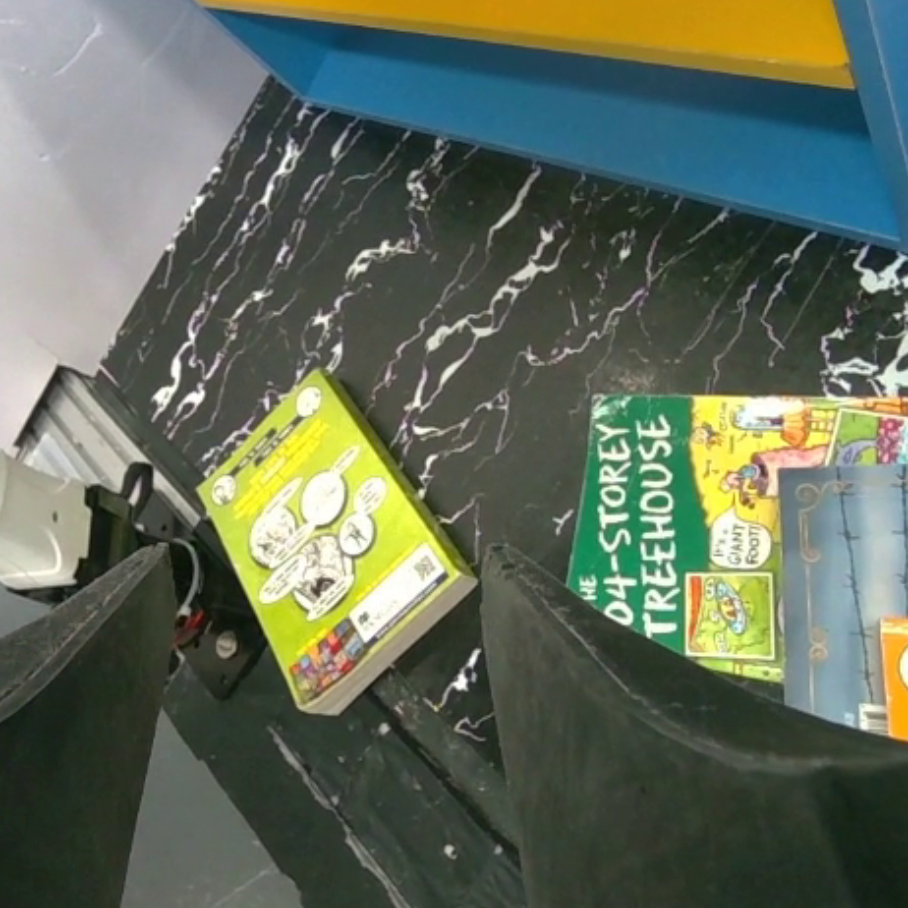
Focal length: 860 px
- the book at (354, 572) L/R of the jaws: right
- gripper advance needed to reach the book at (354, 572): 200 millimetres
